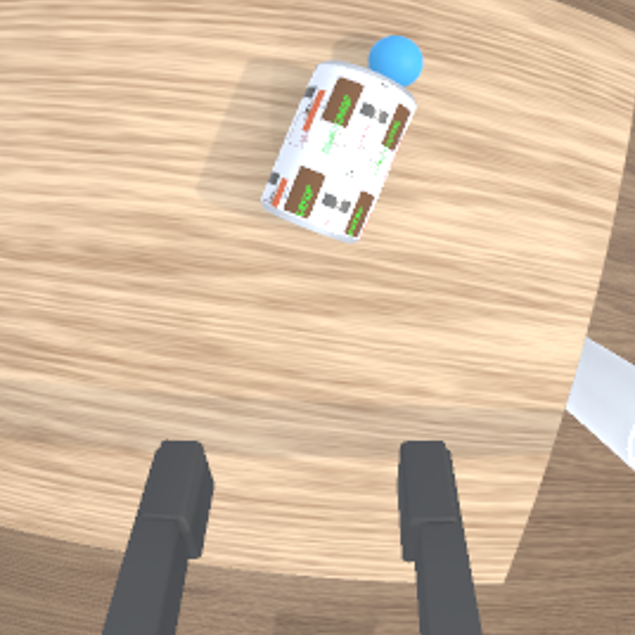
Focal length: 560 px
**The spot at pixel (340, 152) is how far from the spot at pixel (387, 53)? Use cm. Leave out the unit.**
8.9

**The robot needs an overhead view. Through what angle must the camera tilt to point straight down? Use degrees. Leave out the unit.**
14

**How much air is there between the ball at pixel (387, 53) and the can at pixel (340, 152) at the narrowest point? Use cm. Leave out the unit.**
0.5

